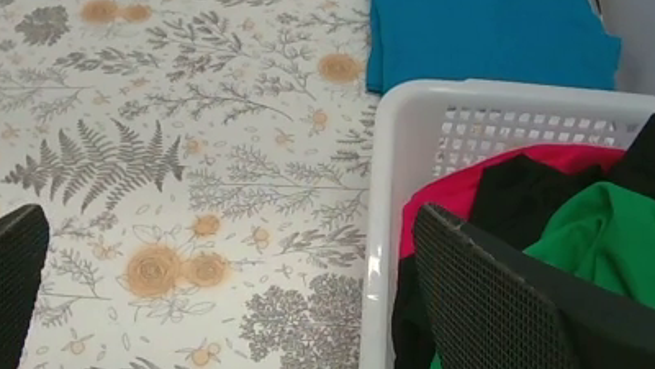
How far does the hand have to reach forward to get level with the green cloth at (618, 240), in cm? 9.9
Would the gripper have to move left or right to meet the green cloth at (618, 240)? right
